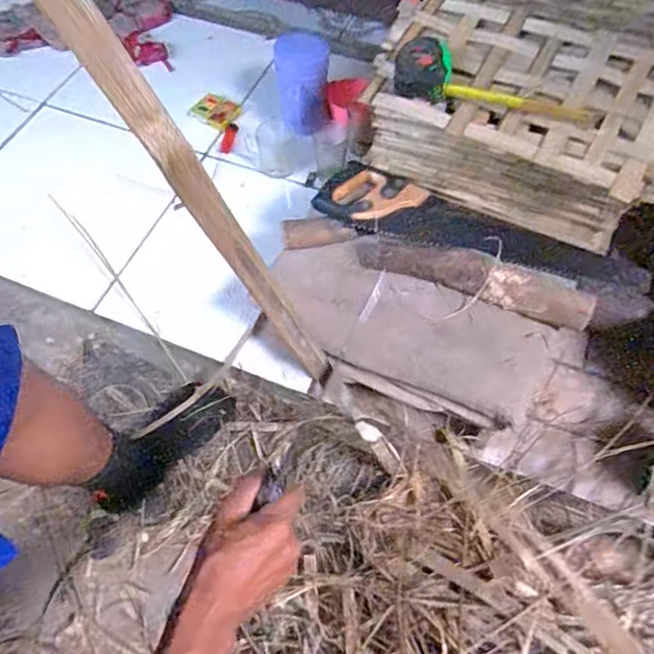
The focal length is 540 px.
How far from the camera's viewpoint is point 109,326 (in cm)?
94.3

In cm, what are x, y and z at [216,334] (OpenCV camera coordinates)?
(-18.3, 1.2, 88.5)

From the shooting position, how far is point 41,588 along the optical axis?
76.0 centimetres

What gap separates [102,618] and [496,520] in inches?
21.87

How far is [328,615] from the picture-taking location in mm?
698

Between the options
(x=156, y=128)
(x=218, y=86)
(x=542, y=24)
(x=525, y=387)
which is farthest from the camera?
(x=218, y=86)

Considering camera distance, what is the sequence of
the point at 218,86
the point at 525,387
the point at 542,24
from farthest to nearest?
the point at 218,86 → the point at 542,24 → the point at 525,387

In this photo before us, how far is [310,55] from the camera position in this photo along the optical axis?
102.8 centimetres

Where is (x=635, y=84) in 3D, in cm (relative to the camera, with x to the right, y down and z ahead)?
(40.0, -31.4, 69.3)

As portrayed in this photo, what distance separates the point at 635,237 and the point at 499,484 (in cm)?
41.7

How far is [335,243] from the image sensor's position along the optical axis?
791mm

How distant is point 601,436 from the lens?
2.555 feet

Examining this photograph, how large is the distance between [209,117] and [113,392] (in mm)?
610

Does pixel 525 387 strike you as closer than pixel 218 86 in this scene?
Yes

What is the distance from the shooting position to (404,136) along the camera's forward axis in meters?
0.762

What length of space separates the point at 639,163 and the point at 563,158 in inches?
3.41

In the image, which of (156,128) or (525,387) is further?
(525,387)

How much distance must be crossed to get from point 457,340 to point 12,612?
71.6 cm

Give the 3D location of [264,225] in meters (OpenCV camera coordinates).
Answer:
(-0.124, -0.200, 1.058)

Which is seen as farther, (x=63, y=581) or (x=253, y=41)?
(x=253, y=41)

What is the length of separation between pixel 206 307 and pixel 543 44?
25.16 inches

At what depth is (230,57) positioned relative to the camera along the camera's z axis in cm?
123.8

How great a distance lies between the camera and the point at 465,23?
0.777 m
